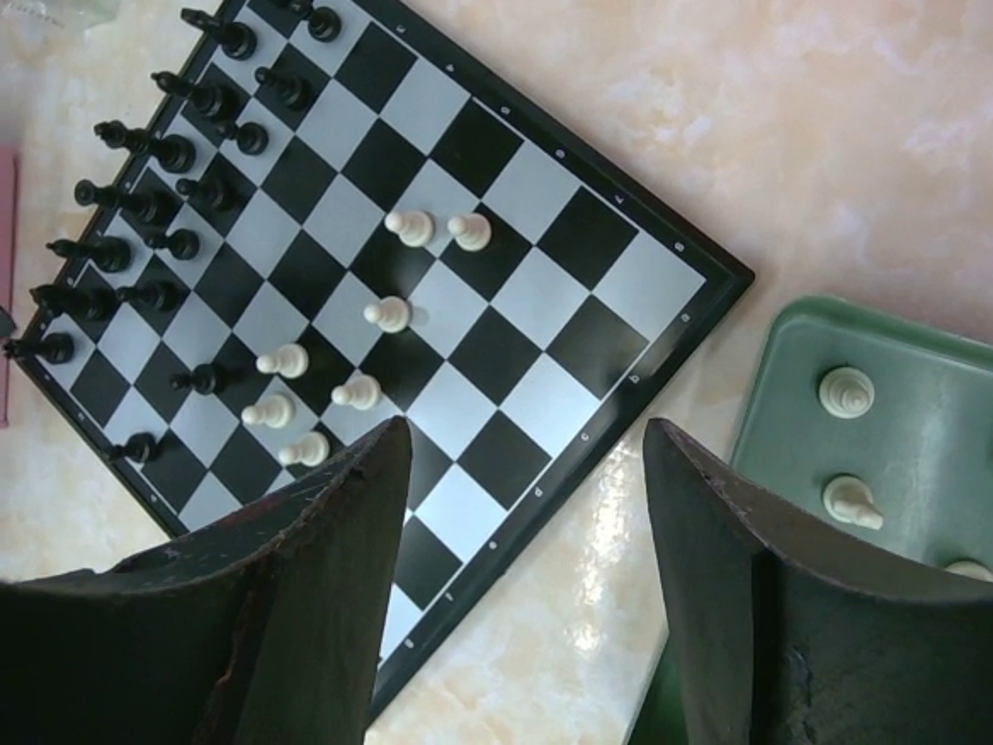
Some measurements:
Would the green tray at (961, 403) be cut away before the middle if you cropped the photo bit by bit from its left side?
no

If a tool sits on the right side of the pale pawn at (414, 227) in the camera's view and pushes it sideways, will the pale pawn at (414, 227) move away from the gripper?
yes

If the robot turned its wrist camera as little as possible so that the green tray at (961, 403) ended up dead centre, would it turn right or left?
right

